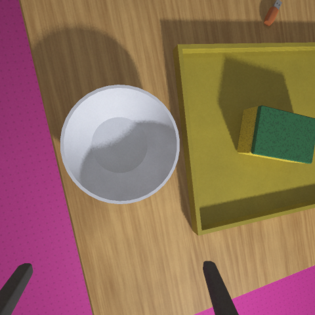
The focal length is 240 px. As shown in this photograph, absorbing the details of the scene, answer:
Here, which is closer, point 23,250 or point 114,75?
point 114,75

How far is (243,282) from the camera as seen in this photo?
314 millimetres

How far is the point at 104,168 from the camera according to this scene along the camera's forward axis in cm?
25.5

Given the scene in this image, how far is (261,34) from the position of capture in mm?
303

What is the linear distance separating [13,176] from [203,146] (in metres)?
0.94

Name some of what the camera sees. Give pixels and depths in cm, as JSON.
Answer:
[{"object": "tray", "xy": [273, 84], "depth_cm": 30.8}, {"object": "sponge", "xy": [278, 134], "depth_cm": 27.3}, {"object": "bowl", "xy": [119, 144], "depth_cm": 25.8}, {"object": "plug", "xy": [272, 13], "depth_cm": 29.4}]

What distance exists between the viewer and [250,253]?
1.031 feet

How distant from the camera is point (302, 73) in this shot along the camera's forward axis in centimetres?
31.9

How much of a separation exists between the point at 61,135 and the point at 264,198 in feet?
0.85

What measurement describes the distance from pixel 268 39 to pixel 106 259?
0.34 metres

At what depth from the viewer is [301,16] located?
0.32 meters

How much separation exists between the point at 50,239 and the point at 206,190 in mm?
943

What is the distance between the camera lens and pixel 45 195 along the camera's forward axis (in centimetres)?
99.8

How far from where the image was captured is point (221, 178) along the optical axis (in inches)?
11.59

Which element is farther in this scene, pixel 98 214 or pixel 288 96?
pixel 288 96

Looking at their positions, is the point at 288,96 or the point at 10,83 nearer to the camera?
the point at 288,96

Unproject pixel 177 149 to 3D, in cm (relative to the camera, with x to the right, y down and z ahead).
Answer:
(2.1, -0.8, 24.4)

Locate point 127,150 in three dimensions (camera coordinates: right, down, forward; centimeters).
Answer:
(-3.4, -0.8, 26.0)
